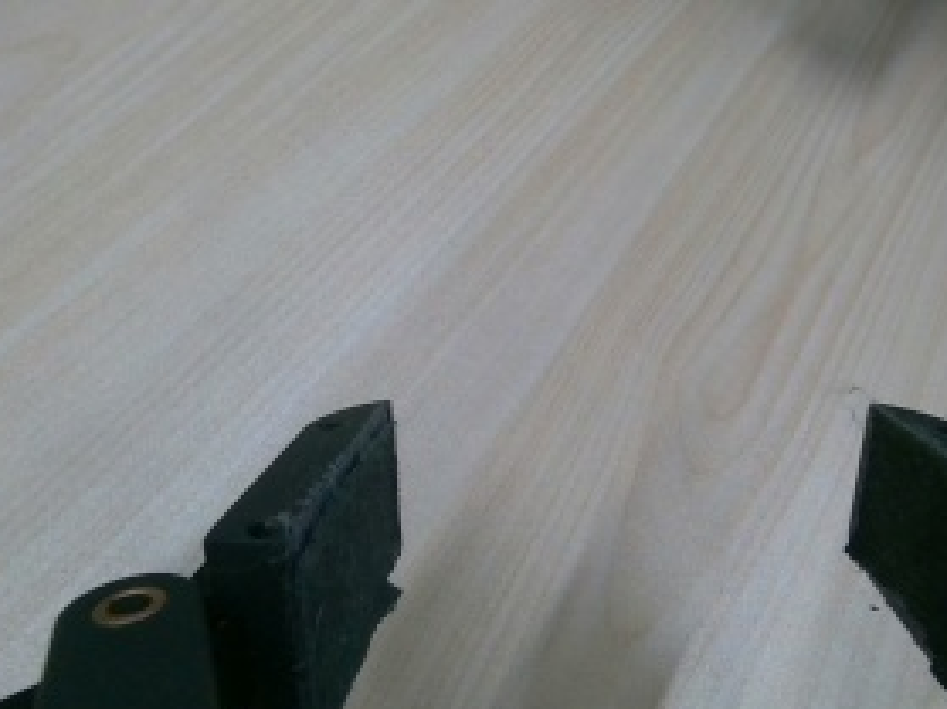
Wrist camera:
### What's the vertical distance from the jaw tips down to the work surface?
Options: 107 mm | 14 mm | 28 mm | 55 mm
28 mm

